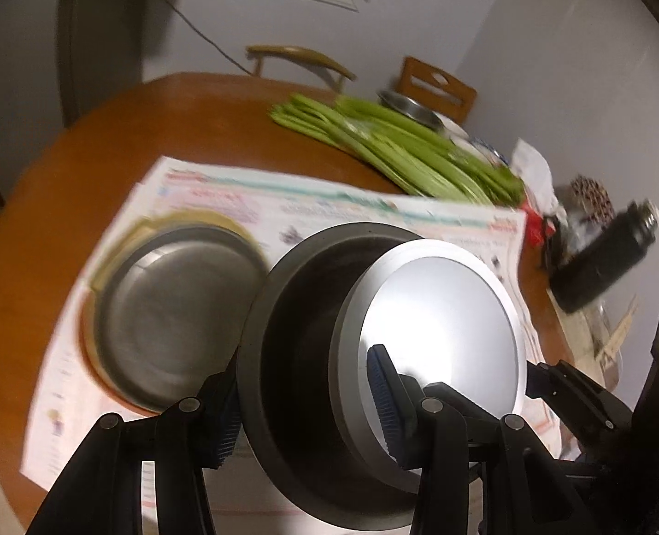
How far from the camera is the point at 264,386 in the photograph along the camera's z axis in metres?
0.10

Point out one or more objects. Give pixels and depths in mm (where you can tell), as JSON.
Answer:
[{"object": "round wooden table", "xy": [137, 118], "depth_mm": 341}, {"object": "dark bowl", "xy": [284, 330], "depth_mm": 116}, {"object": "black bottle", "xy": [607, 252]}, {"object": "newspaper", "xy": [321, 201], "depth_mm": 342}, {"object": "steel plate", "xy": [173, 316], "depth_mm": 182}, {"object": "white bowl", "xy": [441, 326], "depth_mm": 148}]

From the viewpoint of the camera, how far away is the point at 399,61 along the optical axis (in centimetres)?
111.8

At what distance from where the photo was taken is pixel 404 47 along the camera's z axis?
3.463ft

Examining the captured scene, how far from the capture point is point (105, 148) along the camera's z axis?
11.17 inches

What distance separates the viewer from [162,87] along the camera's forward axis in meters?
0.42

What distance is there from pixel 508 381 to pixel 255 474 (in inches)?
6.85

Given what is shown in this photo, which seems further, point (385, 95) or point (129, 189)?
point (385, 95)

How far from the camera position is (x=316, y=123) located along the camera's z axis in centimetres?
42.0

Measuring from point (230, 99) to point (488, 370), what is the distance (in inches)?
22.18

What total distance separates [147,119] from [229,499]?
1.664ft

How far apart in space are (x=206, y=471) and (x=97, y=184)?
328mm

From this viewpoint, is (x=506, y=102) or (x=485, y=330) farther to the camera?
(x=506, y=102)

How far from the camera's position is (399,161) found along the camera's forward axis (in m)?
0.39

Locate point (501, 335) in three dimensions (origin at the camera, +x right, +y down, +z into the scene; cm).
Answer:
(9.4, 3.6, 13.1)

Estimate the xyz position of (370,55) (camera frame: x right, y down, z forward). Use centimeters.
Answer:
(21.1, -102.3, 107.9)

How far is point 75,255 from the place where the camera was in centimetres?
19.3

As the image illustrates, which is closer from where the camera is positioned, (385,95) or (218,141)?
(218,141)
